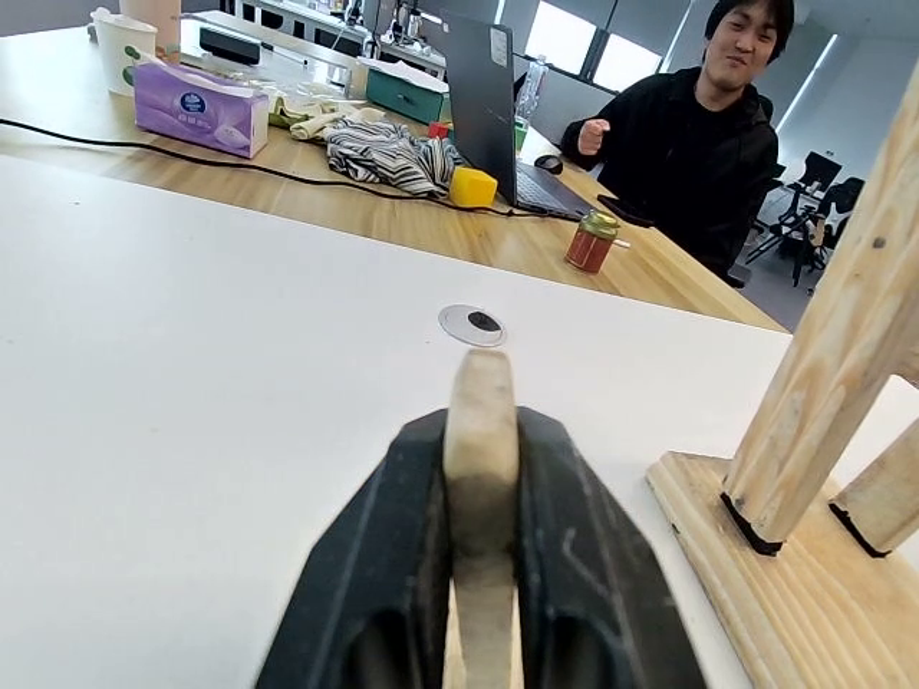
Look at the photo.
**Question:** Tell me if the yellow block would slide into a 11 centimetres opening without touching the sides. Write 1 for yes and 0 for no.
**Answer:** 1

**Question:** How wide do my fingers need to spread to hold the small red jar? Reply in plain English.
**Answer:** Roughly 5.0 centimetres.

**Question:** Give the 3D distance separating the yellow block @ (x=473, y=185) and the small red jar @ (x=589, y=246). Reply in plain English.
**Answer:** Estimated: 19.0 centimetres.

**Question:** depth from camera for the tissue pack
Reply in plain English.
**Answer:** Approximately 49.3 centimetres.

